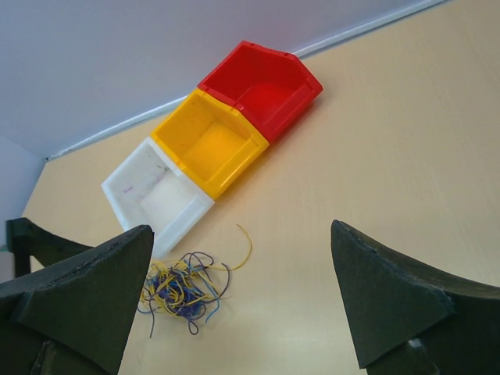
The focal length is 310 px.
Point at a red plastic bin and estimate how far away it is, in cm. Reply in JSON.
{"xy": [261, 81], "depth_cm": 57.1}
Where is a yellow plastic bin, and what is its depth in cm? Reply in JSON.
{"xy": [207, 137], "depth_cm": 58.1}
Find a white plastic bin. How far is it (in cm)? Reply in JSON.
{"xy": [148, 191], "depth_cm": 57.8}
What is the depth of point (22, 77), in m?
0.673
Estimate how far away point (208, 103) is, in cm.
51.6
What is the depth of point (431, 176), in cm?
35.6
